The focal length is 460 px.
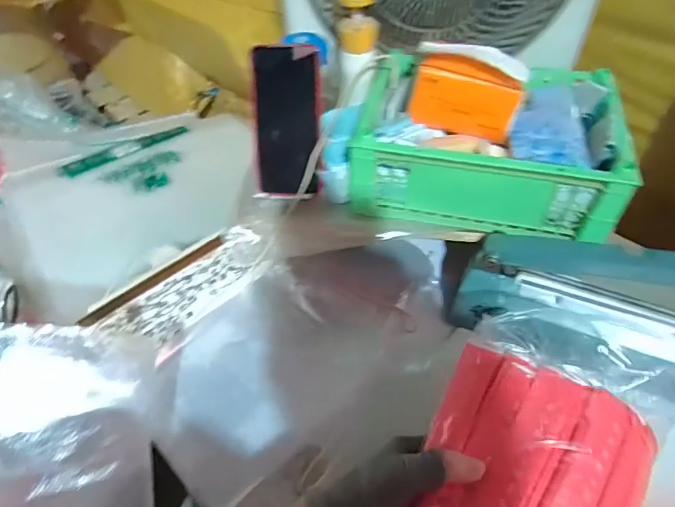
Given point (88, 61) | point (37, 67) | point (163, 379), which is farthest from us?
point (88, 61)

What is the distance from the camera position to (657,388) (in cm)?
36.0

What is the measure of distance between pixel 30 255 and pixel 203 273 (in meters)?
0.454

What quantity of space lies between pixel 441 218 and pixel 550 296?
5.70 inches

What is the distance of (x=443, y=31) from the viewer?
22.86 inches

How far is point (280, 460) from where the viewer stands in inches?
18.45

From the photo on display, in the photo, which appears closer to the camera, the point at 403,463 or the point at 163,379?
the point at 403,463

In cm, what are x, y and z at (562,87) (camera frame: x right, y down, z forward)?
(27.2, -20.1, 55.7)

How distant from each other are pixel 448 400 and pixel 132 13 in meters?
1.346

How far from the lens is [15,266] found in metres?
0.807

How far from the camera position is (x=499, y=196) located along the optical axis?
0.527 metres

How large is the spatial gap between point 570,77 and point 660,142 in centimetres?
46.1

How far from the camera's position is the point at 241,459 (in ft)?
1.541

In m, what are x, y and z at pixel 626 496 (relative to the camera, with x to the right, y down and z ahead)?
(0.199, 0.168, 0.317)

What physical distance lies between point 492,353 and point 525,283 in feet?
0.539

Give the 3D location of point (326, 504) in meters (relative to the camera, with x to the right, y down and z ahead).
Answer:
(-0.008, 0.174, 0.319)

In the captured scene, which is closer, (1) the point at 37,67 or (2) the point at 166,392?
(2) the point at 166,392

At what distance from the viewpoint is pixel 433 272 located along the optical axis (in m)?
0.611

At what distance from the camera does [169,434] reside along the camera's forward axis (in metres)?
0.473

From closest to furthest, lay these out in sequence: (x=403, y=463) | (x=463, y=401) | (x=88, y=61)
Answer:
(x=403, y=463), (x=463, y=401), (x=88, y=61)

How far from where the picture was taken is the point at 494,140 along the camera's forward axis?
53.2 centimetres

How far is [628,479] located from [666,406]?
0.081 meters

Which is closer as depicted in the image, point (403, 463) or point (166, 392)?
point (403, 463)
